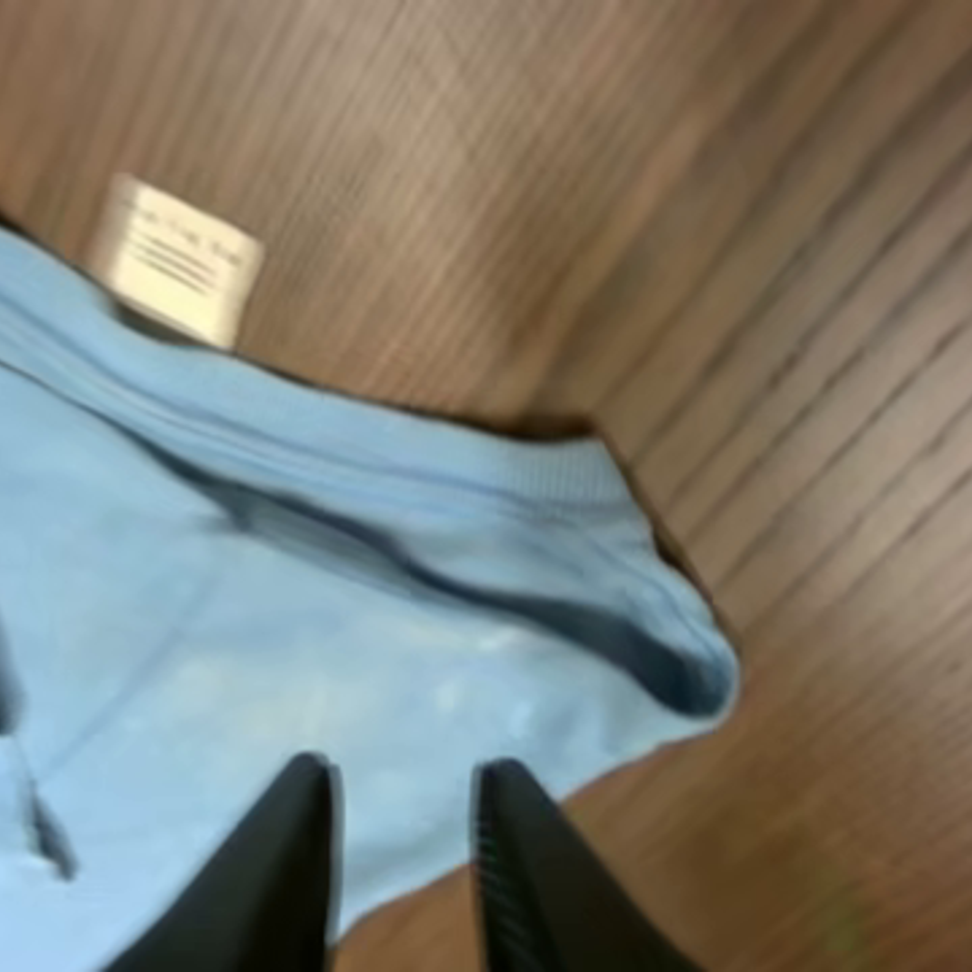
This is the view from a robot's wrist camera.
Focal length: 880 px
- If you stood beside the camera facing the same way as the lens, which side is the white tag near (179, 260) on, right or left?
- Left.
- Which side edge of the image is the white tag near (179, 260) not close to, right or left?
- Right.
